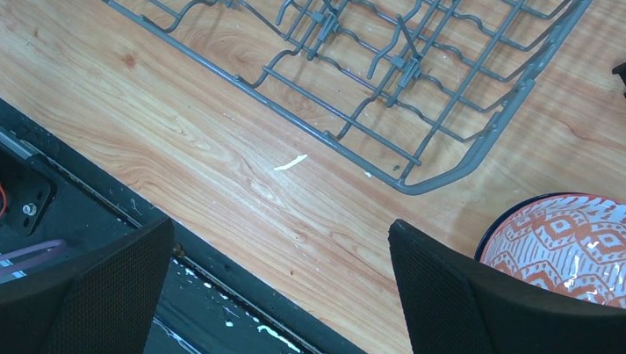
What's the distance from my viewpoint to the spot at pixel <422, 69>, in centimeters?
33.3 cm
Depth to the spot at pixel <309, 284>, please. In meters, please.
0.349 m
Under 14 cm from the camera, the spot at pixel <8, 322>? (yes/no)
Yes
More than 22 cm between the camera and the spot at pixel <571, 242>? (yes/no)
Yes
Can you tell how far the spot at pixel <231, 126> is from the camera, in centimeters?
36.6 cm
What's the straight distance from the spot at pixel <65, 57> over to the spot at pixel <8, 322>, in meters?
0.440 m
